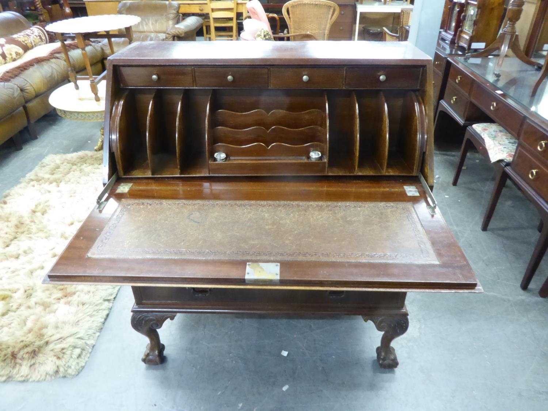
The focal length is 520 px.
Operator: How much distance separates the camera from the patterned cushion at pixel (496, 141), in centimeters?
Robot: 268.3 centimeters
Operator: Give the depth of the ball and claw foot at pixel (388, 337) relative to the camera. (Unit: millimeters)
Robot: 1927 millimeters
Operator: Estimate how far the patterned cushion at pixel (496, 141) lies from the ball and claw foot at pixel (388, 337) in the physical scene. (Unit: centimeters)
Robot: 133.8 centimeters
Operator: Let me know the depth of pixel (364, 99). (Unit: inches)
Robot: 78.5 inches
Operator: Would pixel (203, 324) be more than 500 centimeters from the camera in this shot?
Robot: no
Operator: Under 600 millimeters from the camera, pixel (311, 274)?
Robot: no
